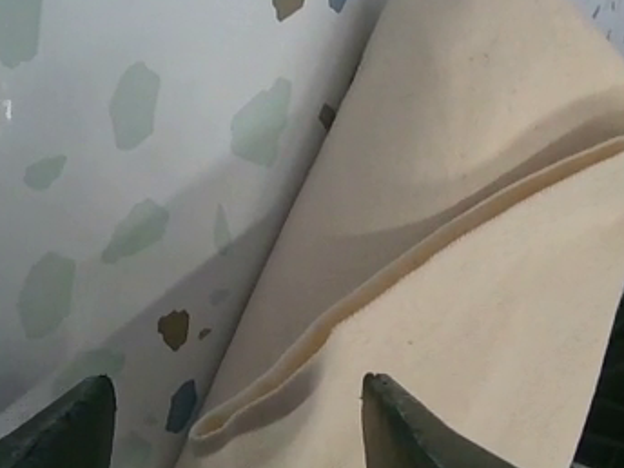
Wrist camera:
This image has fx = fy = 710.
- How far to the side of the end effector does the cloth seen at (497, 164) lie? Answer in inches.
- Right by 2.8 in
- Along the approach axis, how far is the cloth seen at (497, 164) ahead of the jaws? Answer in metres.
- 0.074 m
